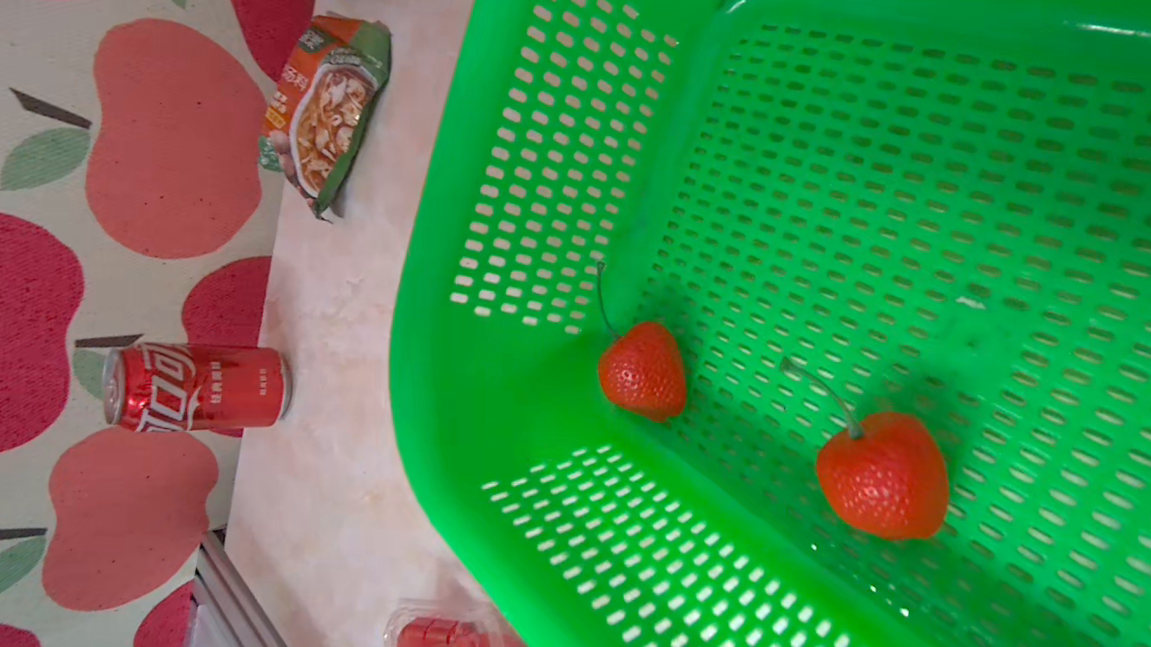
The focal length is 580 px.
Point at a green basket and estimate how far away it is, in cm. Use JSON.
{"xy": [1015, 141], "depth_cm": 19.7}
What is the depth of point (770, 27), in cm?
25.2
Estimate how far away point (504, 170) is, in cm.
23.2
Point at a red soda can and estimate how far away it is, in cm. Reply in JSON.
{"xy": [169, 385], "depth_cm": 44.6}
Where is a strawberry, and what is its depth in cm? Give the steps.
Position in the image: (644, 380)
Endpoints: (601, 385), (683, 365)
Size in pixels = √((683 - 601)² + (385 - 365)²) = 84 px
Real size ≈ 3.7 cm
Distance = focal length × real size / size in pixels = 580 × 3.7 / 84 = 25.5 cm
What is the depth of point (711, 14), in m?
0.26
